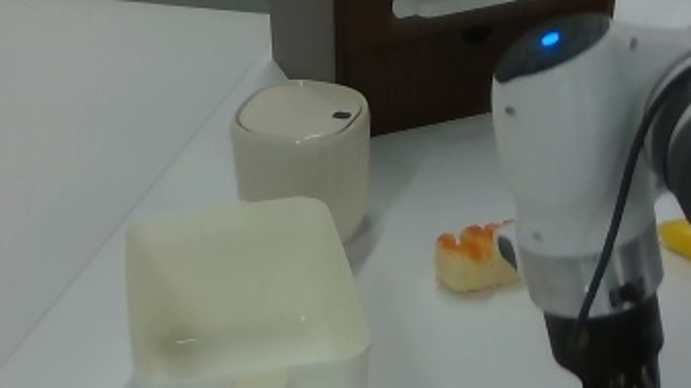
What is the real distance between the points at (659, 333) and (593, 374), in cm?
5.1
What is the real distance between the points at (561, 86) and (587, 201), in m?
0.075
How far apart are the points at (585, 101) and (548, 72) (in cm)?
2.7
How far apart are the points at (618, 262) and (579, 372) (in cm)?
9.3
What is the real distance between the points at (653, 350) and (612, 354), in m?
0.031
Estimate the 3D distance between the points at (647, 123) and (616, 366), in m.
0.165
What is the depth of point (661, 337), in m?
0.829
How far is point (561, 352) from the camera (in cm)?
83.4
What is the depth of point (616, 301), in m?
0.785
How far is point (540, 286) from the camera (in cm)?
80.4
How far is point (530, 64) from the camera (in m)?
0.729
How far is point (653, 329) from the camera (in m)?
0.818
